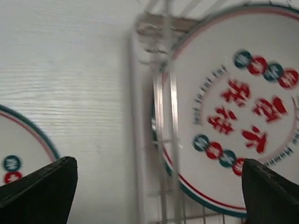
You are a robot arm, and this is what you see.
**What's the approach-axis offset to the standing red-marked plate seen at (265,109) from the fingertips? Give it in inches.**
4.5

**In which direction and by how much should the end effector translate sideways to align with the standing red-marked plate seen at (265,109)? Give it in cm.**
9.7 right

